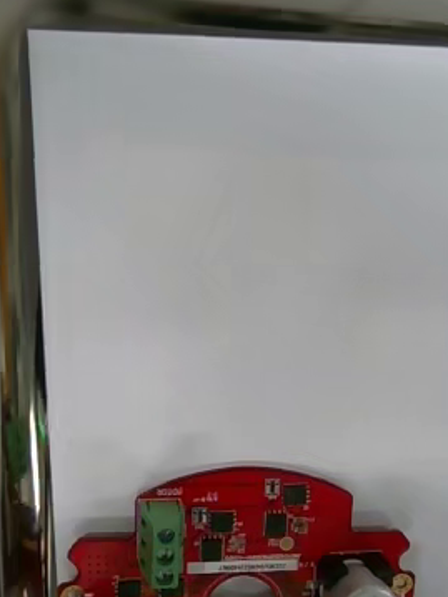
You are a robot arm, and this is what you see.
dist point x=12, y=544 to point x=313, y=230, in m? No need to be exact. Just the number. 0.10
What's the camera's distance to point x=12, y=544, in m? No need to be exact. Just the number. 0.15
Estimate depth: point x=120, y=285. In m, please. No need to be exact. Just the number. 0.14
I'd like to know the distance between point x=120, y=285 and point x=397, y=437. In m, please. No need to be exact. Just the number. 0.08
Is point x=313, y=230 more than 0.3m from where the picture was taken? nope
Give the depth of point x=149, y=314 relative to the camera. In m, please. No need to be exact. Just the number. 0.14
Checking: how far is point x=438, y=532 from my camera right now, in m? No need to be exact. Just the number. 0.17
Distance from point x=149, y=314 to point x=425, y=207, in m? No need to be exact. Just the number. 0.07
